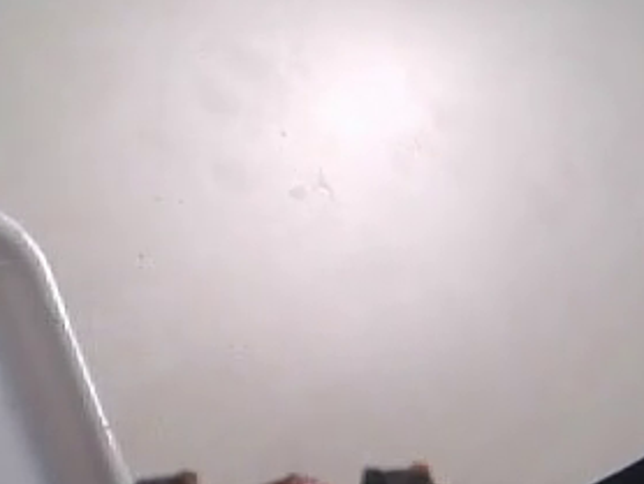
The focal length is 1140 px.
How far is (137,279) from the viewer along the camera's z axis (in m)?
0.35

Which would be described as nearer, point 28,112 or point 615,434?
point 28,112

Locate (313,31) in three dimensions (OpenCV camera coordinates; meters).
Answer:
(-0.003, -0.084, 0.455)

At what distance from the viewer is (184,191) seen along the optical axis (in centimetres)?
37.9

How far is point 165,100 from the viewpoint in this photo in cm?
38.0

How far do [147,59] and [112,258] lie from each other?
0.07m

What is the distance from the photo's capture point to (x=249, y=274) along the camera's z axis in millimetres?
397

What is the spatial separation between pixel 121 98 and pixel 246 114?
61 mm

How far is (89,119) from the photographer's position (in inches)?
13.77

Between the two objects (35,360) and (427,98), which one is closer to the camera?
(35,360)

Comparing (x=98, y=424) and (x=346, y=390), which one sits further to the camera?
(x=346, y=390)

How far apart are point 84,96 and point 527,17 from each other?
32.7 cm

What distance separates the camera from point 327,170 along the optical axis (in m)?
0.45

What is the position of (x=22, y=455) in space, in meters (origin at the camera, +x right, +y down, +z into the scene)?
(-0.082, 0.058, 0.306)

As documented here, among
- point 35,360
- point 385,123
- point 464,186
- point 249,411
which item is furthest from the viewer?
point 464,186

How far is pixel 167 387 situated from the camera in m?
0.36

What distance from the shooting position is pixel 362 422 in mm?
435

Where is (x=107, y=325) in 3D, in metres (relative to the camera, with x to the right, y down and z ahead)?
(-0.065, 0.025, 0.341)

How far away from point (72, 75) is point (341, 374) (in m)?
0.16

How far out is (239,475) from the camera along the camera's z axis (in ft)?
1.24

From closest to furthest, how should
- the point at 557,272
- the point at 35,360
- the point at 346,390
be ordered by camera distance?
the point at 35,360 < the point at 346,390 < the point at 557,272

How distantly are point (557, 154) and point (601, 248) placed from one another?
0.06 metres
